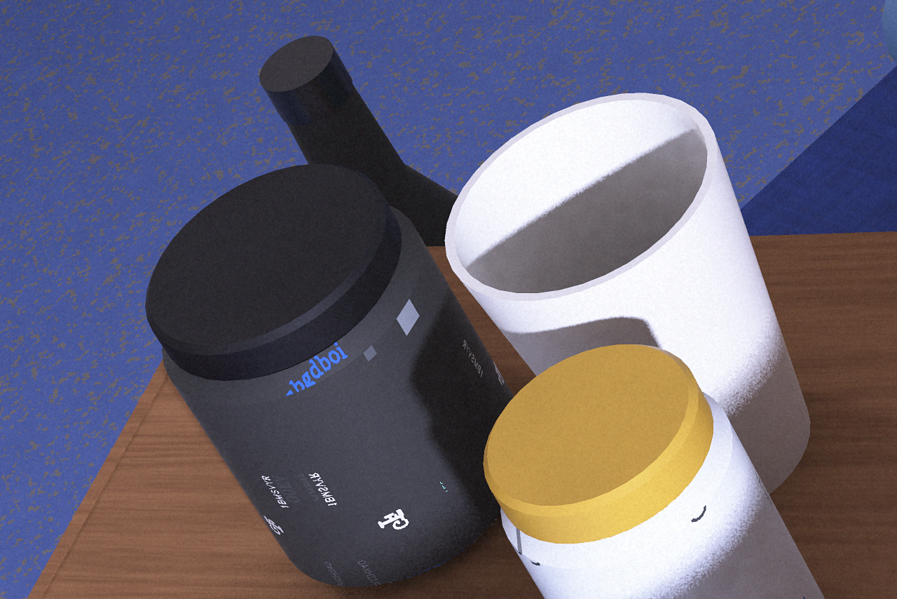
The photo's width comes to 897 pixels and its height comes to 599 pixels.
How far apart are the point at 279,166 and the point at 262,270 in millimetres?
2170

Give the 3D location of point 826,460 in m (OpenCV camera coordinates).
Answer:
(0.112, 0.048, 1.129)

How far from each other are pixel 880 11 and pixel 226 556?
1.950 meters

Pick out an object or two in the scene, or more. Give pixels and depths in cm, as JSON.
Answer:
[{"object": "jar", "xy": [332, 373], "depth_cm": 111.1}]

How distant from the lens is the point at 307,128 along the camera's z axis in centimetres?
140.0

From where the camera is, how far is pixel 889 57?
304.3 cm

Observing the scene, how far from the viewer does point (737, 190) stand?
3.003 meters

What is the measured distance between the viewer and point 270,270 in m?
1.125

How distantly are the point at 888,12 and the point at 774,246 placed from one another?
40.0 cm

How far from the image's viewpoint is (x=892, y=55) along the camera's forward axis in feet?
5.248

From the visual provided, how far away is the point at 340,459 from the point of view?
3.705 ft

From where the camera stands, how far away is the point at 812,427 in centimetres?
114.2

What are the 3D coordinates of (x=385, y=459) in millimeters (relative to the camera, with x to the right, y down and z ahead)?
(-19, 48, 1133)

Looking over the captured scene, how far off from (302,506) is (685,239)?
0.527ft

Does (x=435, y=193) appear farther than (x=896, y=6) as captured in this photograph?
No

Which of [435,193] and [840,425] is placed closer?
[840,425]

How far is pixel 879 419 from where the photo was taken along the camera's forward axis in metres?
1.132

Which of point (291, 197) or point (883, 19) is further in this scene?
point (883, 19)
